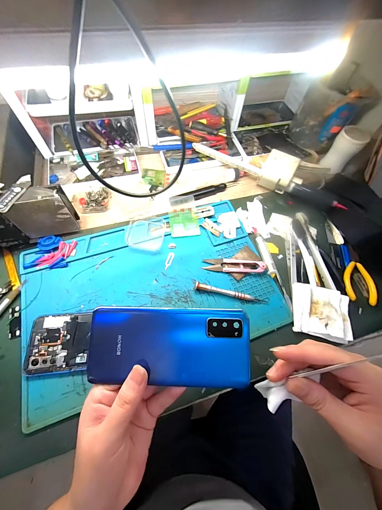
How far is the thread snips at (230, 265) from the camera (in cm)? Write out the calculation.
Edge pixels: (203, 261), (266, 266)
Physical span parallel to the image plane ≈ 10.7 cm
Span in pixels = √((266 − 203)² + (266 − 261)²) = 63 px
Focal length ≈ 200 px
Distance from the camera = focal length × physical span ÷ span in pixels = 200 × 10.7 ÷ 63 = 34.0 cm
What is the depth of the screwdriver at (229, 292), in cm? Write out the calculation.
Edge pixels: (193, 284), (266, 302)
Physical span parallel to the image plane ≈ 11.7 cm
Span in pixels = √((266 − 193)² + (302 − 284)²) = 75 px
Distance from the camera = focal length × physical span ÷ span in pixels = 200 × 11.7 ÷ 75 = 31.2 cm
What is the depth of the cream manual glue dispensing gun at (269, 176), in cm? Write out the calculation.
Edge pixels: (193, 148), (345, 205)
Physical span parallel to the image plane ≈ 34.1 cm
Span in pixels = √((345 − 193)² + (205 − 148)²) = 162 px
Distance from the camera = focal length × physical span ÷ span in pixels = 200 × 34.1 ÷ 162 = 42.1 cm
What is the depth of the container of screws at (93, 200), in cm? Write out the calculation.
Edge pixels: (72, 202), (110, 198)
Physical span parallel to the image plane ≈ 7.4 cm
Span in pixels = √((110 − 72)² + (202 − 198)²) = 38 px
Distance from the camera = focal length × physical span ÷ span in pixels = 200 × 7.4 ÷ 38 = 38.9 cm
